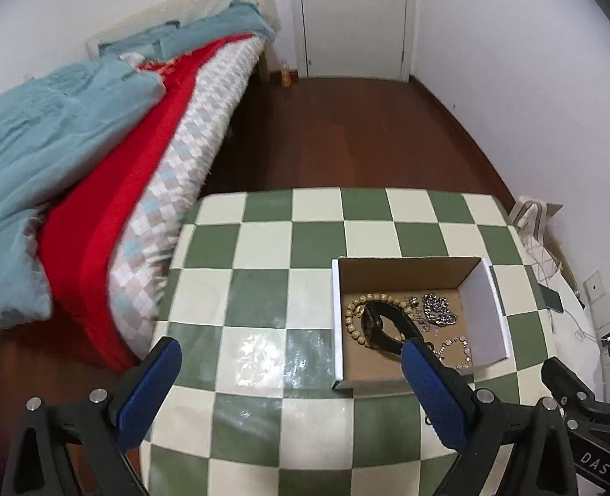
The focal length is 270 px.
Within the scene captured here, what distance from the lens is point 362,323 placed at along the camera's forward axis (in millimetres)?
290

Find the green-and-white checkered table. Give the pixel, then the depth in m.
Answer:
[253, 296], 0.329 m

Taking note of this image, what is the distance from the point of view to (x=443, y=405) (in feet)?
0.234

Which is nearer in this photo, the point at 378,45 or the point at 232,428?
the point at 232,428

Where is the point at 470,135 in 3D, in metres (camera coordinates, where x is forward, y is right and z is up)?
(1.247, 0.968, 0.663)

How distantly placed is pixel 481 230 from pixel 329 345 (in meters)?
0.316

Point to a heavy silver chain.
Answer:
[440, 309]

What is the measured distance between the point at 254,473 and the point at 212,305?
21.1 centimetres

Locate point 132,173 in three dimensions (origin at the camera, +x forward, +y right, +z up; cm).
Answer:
(43.1, -33.2, 14.9)

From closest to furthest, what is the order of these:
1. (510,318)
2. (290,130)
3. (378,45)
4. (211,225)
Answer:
(510,318) < (211,225) < (290,130) < (378,45)

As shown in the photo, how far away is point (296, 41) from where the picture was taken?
1.643 m

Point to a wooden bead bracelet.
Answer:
[352, 309]

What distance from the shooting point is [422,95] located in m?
1.725

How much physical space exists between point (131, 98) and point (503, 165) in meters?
1.499

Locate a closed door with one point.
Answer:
(352,16)

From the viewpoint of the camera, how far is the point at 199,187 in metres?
0.527

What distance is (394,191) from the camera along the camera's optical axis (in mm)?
428

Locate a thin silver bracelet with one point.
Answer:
(458, 349)

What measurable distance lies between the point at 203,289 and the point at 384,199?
30.6 centimetres

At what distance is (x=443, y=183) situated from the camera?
1.114m

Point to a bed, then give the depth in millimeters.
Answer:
(69, 182), 396 millimeters

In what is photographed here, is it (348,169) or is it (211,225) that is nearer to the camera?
(211,225)

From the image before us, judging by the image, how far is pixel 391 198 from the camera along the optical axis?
420 mm
